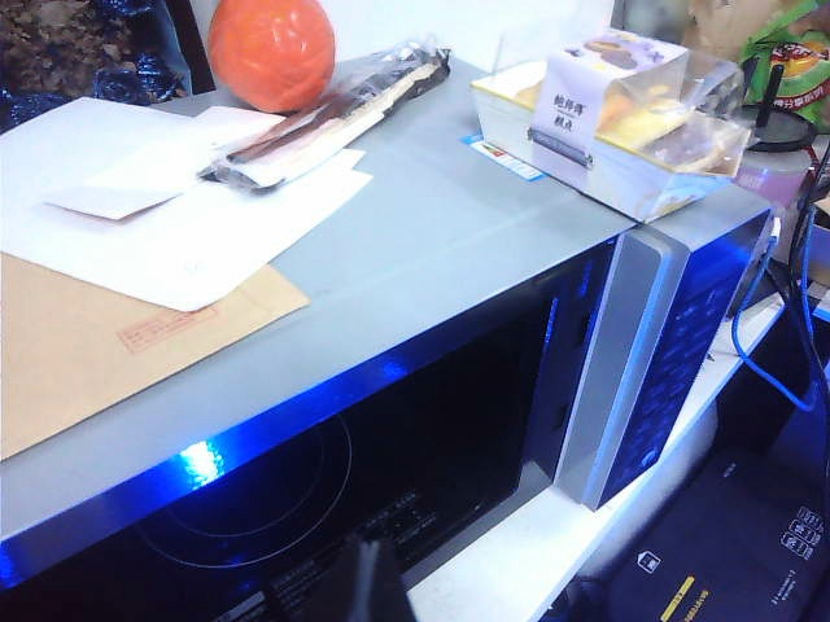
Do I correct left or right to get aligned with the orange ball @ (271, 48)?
left

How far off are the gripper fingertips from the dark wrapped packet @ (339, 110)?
314 millimetres

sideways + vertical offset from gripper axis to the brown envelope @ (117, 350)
105 millimetres left, then 38 millimetres down

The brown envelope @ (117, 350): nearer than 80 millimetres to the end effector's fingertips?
no

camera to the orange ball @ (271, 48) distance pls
333 millimetres

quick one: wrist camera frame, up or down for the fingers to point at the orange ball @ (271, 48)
up

